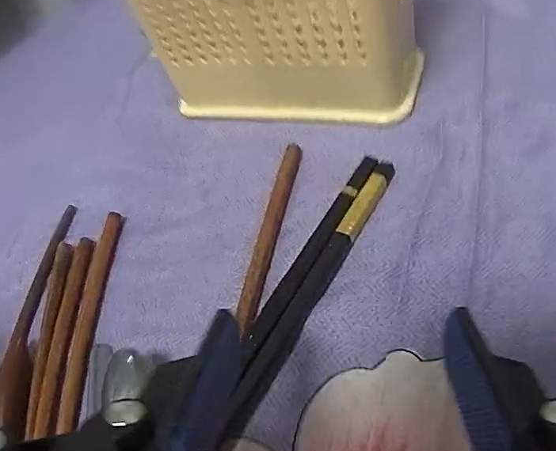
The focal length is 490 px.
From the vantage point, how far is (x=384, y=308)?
160mm

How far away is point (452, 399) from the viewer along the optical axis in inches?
5.31

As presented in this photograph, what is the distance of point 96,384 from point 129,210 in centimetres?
8.5

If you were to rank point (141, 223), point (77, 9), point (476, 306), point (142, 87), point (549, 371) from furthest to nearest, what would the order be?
point (77, 9)
point (142, 87)
point (141, 223)
point (476, 306)
point (549, 371)

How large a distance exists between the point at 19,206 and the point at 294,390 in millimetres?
197

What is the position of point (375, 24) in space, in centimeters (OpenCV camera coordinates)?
(3.1, -6.7, 14.9)

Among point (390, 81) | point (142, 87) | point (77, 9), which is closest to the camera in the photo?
point (390, 81)

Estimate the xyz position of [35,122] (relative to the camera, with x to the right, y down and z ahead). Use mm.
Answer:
(-172, -69, 306)

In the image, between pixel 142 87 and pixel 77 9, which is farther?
pixel 77 9

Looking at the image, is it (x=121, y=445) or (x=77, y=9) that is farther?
(x=77, y=9)

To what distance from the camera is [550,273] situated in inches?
5.75

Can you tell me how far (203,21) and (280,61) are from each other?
1.31 inches

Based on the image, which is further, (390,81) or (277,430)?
(390,81)

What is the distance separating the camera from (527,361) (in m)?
0.133

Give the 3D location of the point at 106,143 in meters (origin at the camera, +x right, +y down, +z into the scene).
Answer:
(-0.098, -0.045, 0.262)

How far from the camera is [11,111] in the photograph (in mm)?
332

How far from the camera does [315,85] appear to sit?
180 millimetres

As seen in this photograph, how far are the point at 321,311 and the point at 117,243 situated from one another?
4.08 inches

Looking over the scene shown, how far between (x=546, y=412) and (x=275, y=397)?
0.097 m

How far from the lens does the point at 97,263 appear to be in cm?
20.6

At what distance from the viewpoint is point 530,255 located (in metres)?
0.152

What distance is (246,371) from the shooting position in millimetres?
155
